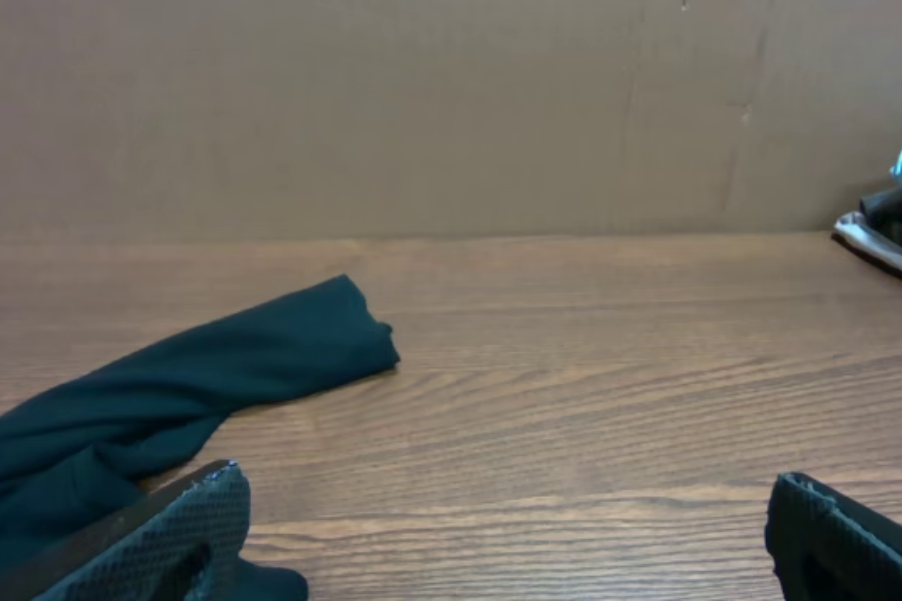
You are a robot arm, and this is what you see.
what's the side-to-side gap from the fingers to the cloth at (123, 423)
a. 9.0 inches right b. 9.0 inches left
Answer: b
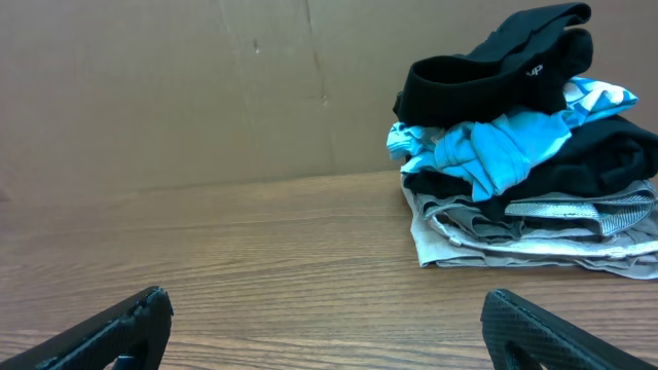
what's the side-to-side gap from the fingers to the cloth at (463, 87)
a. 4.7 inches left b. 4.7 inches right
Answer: b
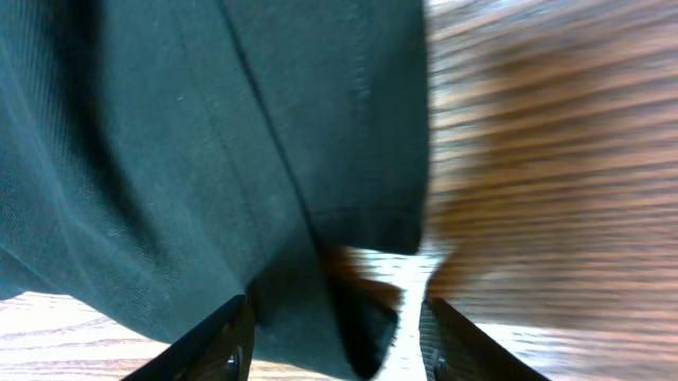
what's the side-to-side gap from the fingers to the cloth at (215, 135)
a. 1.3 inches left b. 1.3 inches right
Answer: a
